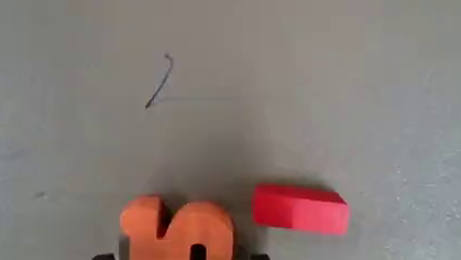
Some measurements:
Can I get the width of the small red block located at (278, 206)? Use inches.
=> That'd be about 0.5 in.
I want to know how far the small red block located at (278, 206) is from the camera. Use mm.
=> Approximately 143 mm.
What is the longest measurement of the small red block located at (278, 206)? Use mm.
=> I'd say 32 mm.
